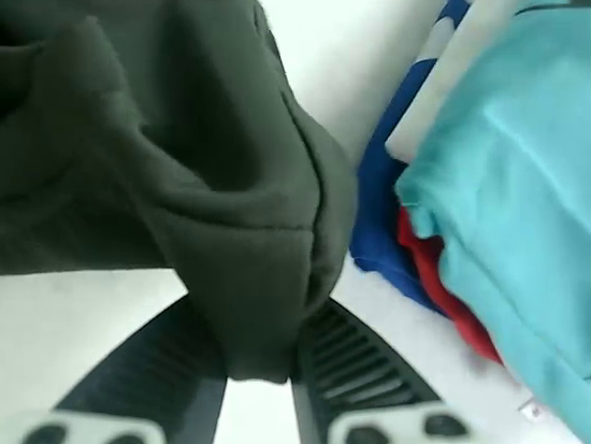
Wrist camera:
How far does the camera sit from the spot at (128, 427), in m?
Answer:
0.072 m
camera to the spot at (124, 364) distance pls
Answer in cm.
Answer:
9.1 cm
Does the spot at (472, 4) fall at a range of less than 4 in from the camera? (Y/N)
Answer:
N
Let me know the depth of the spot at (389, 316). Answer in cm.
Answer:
21.6 cm
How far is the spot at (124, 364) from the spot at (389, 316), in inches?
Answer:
5.7 in
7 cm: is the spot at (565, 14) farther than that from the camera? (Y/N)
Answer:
Y
